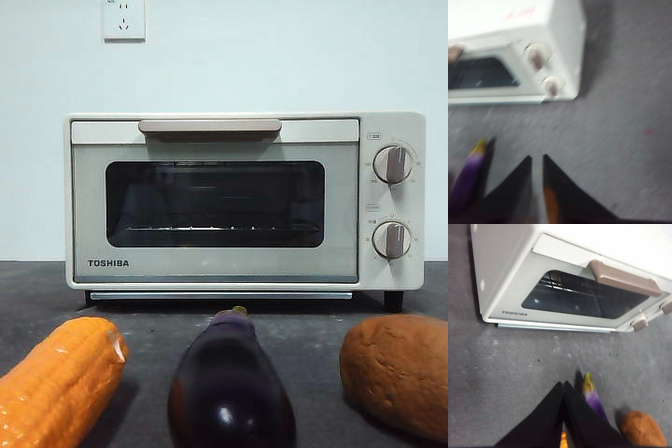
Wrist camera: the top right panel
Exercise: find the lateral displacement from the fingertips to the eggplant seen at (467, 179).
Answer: Probably 12.4 cm left.
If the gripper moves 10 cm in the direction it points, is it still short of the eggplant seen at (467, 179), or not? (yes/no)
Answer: yes
